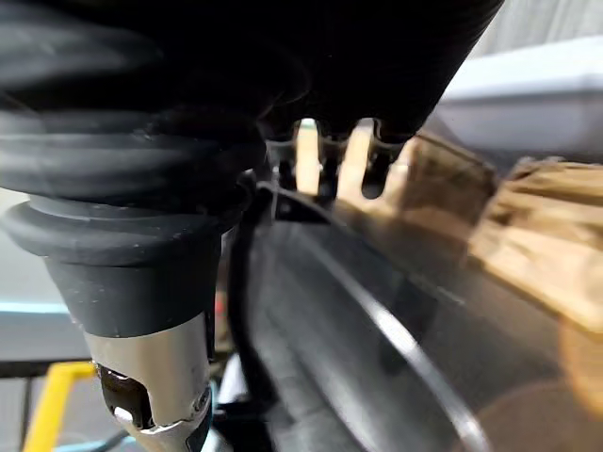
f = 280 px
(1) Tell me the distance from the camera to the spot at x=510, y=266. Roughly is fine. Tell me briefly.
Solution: I'd say 0.11 m.
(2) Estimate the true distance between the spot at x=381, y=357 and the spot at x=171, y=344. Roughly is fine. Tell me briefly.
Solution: Around 0.06 m.
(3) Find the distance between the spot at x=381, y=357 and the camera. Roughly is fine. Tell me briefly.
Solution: It's 0.09 m away.
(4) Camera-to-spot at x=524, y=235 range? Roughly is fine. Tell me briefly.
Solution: The spot at x=524, y=235 sits about 0.11 m away.
